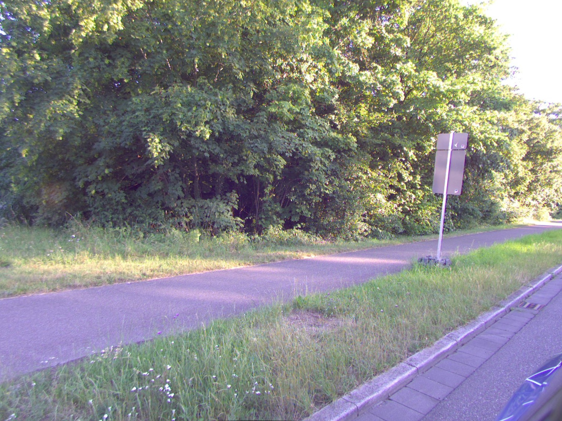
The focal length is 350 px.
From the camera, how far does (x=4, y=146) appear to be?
11.6m

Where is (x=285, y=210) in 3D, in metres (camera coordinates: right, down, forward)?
(0.15, 0.00, 12.42)

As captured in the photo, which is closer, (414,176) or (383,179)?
(383,179)

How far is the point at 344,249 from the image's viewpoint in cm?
1019

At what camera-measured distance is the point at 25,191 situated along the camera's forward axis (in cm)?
1072

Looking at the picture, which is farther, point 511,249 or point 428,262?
point 511,249

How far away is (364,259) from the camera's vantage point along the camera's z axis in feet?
29.3

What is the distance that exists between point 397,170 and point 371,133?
196 centimetres

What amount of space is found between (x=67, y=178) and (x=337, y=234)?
903cm

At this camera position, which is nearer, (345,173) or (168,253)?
(168,253)

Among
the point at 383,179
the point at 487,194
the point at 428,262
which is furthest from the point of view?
the point at 487,194

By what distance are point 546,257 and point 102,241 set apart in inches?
446

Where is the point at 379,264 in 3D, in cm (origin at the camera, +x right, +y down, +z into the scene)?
(229, 121, 835)

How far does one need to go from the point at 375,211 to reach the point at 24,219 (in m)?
13.4

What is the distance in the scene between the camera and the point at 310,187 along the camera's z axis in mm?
11518

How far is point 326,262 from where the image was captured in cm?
820

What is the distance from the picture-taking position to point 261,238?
35.0ft

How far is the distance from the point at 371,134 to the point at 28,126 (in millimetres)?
10301

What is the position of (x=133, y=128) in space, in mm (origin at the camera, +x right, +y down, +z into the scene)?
(-3573, -1921, 8196)

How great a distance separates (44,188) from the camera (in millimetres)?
10033

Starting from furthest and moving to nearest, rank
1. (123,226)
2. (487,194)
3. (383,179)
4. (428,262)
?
(487,194) → (383,179) → (123,226) → (428,262)

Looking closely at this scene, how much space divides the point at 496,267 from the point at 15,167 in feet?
39.0

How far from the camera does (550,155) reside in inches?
1242
